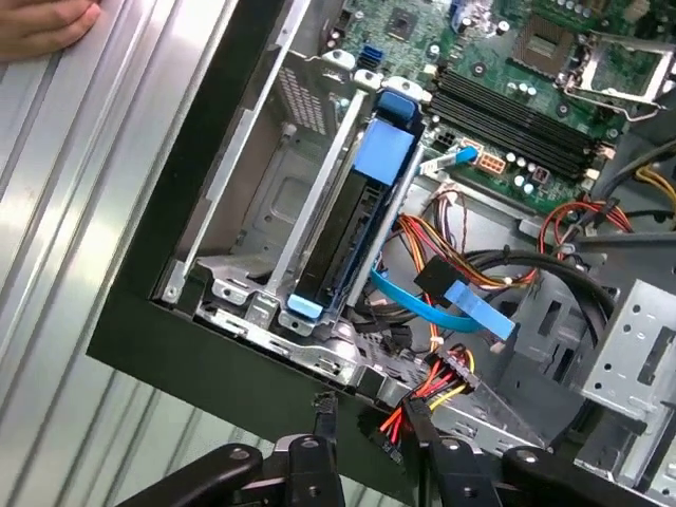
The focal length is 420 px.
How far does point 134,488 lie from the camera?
0.375 metres

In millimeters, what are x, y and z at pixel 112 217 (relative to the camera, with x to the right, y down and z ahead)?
(-199, -37, 366)

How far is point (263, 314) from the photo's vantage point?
20.4 centimetres

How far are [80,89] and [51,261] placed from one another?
15.4 centimetres

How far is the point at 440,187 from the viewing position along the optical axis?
1.127 feet

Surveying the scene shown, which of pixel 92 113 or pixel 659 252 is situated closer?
pixel 659 252

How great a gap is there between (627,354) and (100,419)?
0.407 metres

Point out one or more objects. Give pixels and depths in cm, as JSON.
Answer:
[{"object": "disk", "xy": [350, 227], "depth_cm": 20.6}]

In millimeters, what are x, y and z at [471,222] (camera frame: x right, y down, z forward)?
(113, -31, 351)

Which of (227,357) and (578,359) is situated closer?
(227,357)

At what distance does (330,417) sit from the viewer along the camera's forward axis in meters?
0.135

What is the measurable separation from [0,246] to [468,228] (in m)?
0.411

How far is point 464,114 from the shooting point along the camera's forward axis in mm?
333

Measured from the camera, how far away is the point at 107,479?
375mm

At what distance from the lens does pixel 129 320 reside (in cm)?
18.9

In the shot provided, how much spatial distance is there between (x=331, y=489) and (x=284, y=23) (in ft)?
0.615

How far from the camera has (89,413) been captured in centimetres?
37.4

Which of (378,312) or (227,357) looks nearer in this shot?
(227,357)
